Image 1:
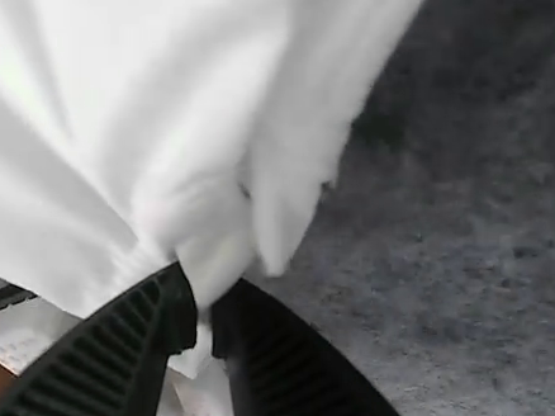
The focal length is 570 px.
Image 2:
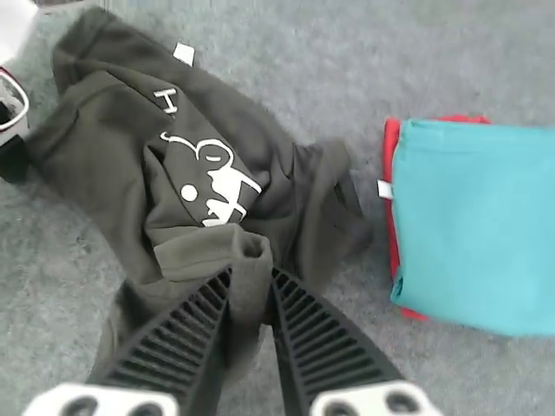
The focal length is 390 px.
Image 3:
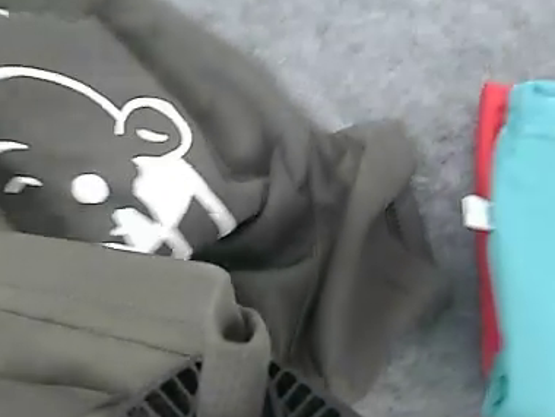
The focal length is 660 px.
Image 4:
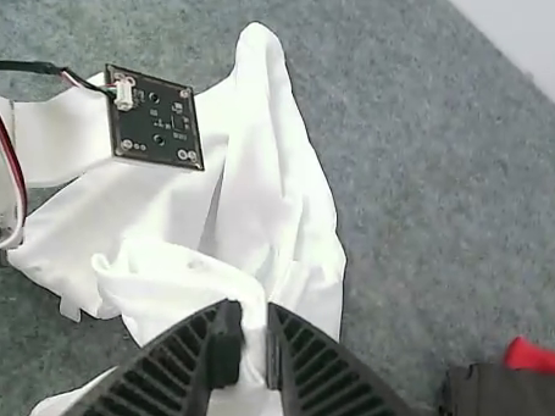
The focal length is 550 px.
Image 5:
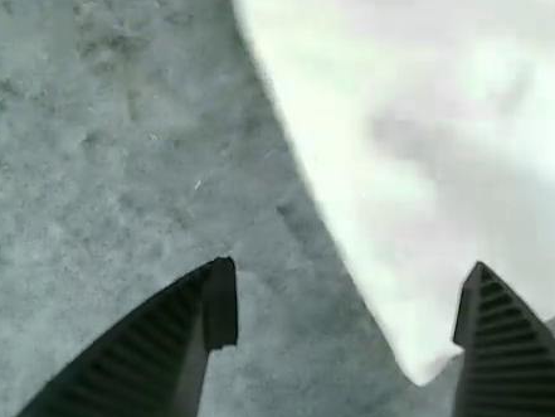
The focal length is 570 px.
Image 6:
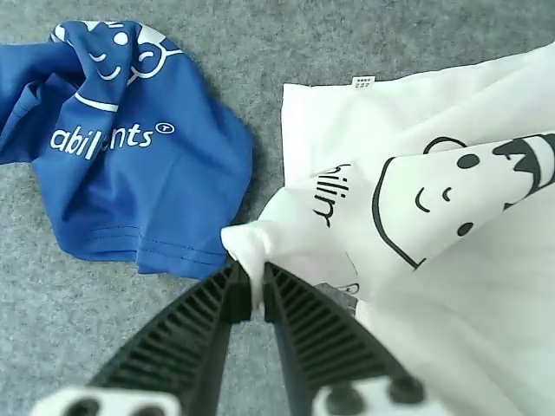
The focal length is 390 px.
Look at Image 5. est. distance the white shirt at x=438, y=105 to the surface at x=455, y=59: 1.5 cm
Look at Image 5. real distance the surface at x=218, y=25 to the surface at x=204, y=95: 2.2 cm
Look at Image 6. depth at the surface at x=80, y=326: 26.9 cm
